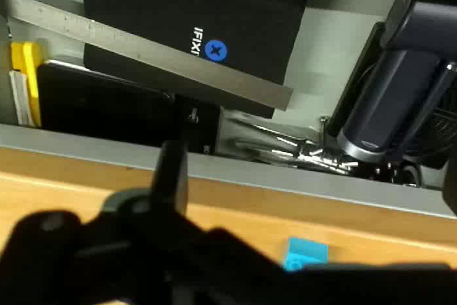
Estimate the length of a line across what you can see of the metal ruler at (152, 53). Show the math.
Actual span ≈ 30.5 cm
Edge pixels: (5, 2), (288, 100)
Apparent span = sqrt((288 - 5)^2 + (100 - 2)^2) = 299 px
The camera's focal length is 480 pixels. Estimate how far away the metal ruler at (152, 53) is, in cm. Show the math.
Depth = focal length * actual span / apparent span = 480 * 30.5 / 299 = 49.0 cm
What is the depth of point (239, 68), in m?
0.44
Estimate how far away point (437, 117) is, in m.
0.46
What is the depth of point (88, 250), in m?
0.11
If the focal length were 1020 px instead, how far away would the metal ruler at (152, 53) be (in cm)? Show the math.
Depth = focal length * actual span / apparent span = 1020 * 30.5 / 299 = 104.0 cm
